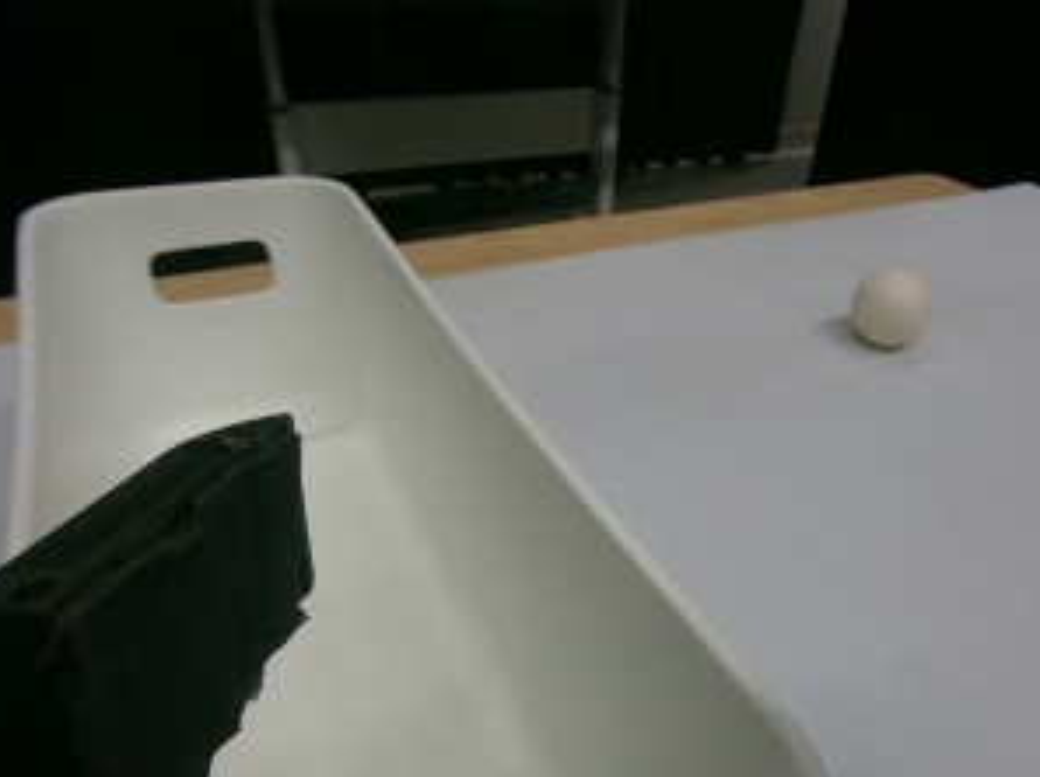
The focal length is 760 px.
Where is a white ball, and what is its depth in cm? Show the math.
Location: (891, 299)
Edge pixels: (852, 309), (929, 309)
Size in pixels = 929 - 852 = 77 px
Actual size ≈ 3.8 cm
Depth = focal length · actual size / size in pixels = 760 · 3.8 / 77 = 37.5 cm
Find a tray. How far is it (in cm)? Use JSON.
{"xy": [509, 694], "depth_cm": 21.1}
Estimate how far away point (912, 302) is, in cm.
38.5
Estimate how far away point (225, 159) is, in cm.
164.1
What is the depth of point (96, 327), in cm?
26.1
